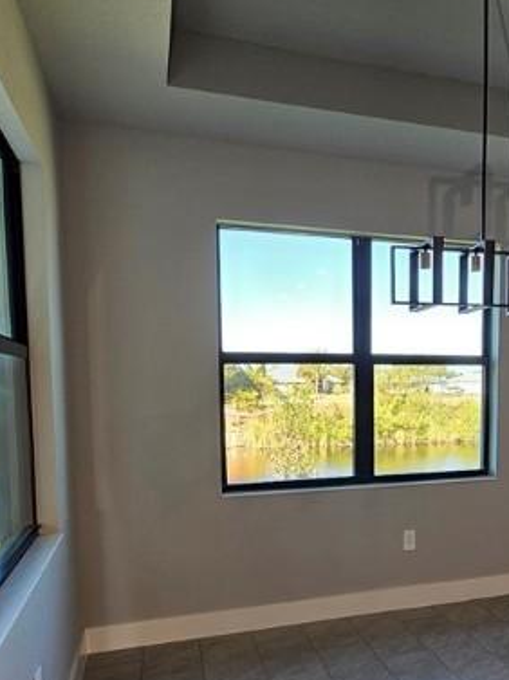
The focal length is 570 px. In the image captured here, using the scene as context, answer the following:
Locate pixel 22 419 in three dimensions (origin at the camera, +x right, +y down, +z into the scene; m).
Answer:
(-0.88, 0.34, 2.32)

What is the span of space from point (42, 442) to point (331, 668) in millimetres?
1667

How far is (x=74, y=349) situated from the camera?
2983mm

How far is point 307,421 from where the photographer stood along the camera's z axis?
3.25m

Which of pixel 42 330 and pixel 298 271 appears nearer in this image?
pixel 42 330

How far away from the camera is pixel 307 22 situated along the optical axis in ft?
8.64

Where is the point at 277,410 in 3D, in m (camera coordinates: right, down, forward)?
(0.14, 0.43, 3.23)

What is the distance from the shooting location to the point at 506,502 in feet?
10.9

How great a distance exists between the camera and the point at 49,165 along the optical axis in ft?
8.81

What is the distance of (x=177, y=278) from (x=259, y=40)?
44.4 inches

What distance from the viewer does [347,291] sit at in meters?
3.36

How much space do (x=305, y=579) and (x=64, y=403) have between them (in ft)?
5.24

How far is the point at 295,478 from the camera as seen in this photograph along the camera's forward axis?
3.21 metres

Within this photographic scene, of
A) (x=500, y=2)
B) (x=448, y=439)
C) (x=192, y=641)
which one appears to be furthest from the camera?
(x=448, y=439)

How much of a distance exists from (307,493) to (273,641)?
2.66 feet

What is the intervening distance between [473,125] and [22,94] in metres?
2.00

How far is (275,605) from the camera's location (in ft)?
9.89

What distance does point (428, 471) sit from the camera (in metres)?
3.35

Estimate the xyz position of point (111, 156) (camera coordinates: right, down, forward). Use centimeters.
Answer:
(-67, -86, 312)

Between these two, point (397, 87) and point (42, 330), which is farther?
point (397, 87)

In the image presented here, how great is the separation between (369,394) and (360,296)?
1.87ft

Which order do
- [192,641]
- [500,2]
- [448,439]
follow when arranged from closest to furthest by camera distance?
1. [500,2]
2. [192,641]
3. [448,439]

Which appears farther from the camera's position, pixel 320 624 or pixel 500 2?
pixel 320 624
